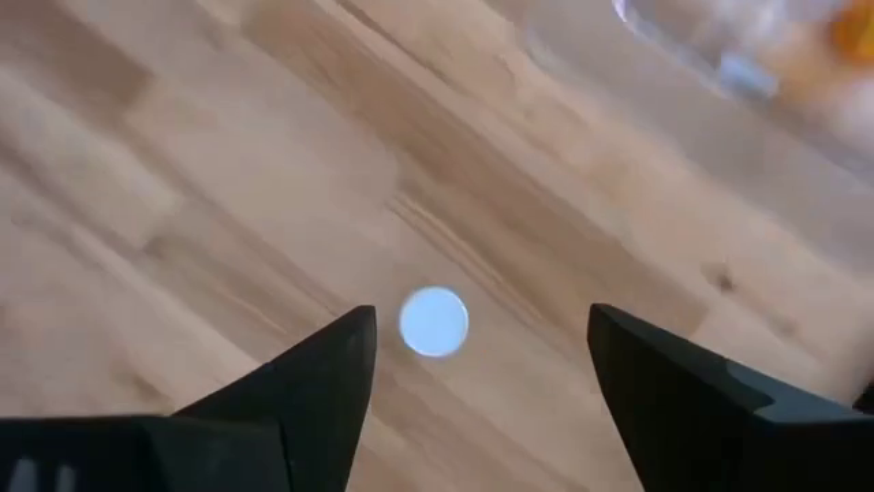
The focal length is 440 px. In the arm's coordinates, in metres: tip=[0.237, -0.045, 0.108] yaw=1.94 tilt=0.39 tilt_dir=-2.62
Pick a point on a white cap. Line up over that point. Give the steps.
White cap: at (434, 309)
Going straight down, the gripper lands at: (481, 286)
Gap right in the picture ≈ -0.024 m
Gap up in the picture ≈ -0.011 m
Picture right, in the arm's axes = (cos(yaw), sin(yaw)) = (cos(1.94), sin(1.94)) = (-0.361, 0.933)
Picture up, in the arm's axes = (-sin(yaw), cos(yaw)) = (-0.933, -0.361)
Move = gap right * picture right + gap up * picture up = -0.024 * (-0.361, 0.933) + (-0.011) * (-0.933, -0.361) = (0.019, -0.018) m
Target = tip + move = (0.237, -0.045) + (0.019, -0.018) = (0.256, -0.063) m
Distance to move = sqrt(0.019^2 + (-0.018)^2) = 0.026 m
Lined up before the move (within 0.02 m)? 0.026 >= 0.02, so no
